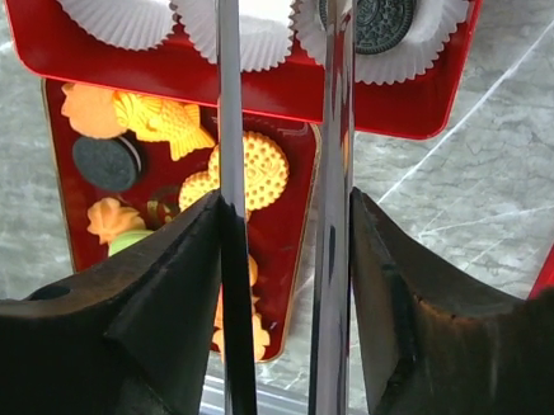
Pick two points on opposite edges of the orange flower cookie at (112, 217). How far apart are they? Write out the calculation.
Actual size ≈ 2.7 cm
Endpoints: (104, 198), (119, 233)
Apparent size = sqrt((119 - 104)^2 + (233 - 198)^2) = 38 px
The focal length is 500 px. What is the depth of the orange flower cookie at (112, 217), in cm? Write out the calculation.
Depth = focal length * actual size / apparent size = 500 * 2.7 / 38 = 35.5 cm
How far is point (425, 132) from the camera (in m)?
0.211
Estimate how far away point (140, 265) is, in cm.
8.8
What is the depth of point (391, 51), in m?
0.242
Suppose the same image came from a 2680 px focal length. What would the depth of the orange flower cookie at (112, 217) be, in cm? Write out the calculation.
Depth = focal length * actual size / apparent size = 2680 * 2.7 / 38 = 190.4 cm
